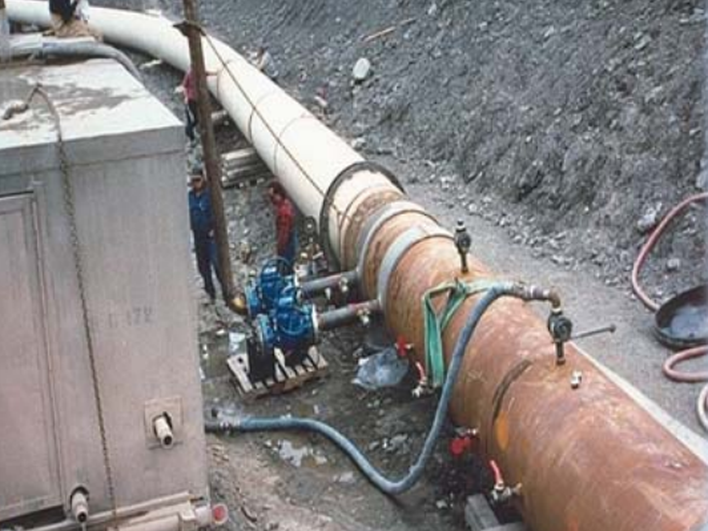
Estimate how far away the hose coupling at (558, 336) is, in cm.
598.0
